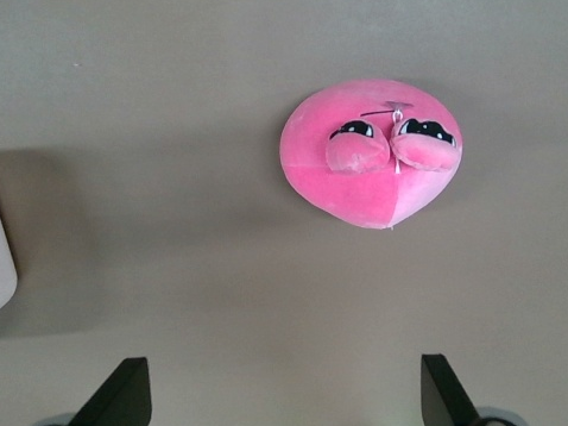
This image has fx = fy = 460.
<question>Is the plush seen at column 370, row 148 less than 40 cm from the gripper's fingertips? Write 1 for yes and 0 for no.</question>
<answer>1</answer>
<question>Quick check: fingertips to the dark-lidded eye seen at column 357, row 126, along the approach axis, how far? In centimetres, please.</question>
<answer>Depth-wise, along the approach, the dark-lidded eye seen at column 357, row 126 lies in front of the fingers by 22.9 cm.</answer>
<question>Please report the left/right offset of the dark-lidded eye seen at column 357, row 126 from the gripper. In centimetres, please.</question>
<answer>To line the gripper up with the dark-lidded eye seen at column 357, row 126, it needs to move 4.6 cm right.</answer>
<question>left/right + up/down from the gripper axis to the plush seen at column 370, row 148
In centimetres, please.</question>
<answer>The alignment correction needed for the plush seen at column 370, row 148 in the tool frame is 5.5 cm right and 7.3 cm up.</answer>
